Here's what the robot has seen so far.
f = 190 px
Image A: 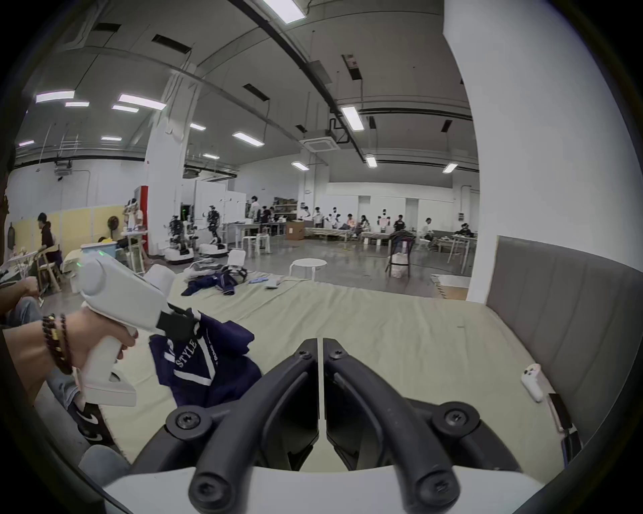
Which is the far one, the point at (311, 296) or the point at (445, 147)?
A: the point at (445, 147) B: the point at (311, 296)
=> A
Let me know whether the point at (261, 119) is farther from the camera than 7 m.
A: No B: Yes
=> A
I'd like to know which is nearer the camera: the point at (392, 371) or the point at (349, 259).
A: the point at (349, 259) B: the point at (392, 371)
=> B
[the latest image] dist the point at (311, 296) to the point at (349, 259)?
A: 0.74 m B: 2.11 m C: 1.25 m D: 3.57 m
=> D
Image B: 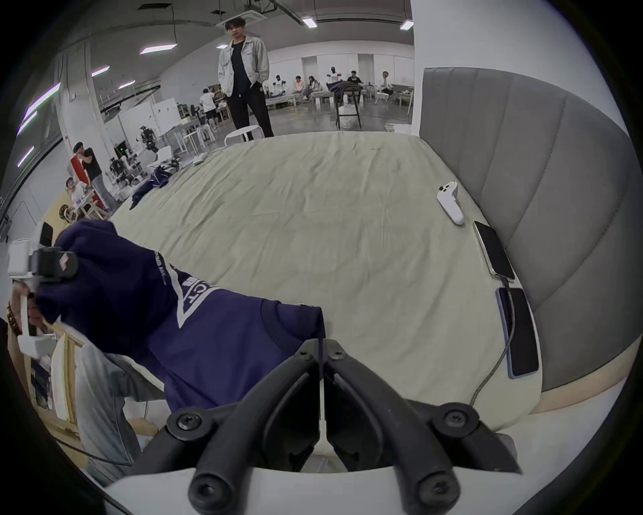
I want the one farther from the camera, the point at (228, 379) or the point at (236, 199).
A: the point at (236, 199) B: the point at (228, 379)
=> A
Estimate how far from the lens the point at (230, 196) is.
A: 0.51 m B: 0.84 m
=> A
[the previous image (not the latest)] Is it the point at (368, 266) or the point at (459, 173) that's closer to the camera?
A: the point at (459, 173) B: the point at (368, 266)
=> B
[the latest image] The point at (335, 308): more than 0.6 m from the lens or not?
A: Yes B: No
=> B
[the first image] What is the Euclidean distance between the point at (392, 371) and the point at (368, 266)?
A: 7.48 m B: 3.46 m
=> B
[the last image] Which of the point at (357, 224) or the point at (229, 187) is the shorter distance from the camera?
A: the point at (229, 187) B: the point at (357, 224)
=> B
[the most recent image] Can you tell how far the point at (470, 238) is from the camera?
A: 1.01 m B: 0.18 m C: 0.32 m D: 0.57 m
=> C
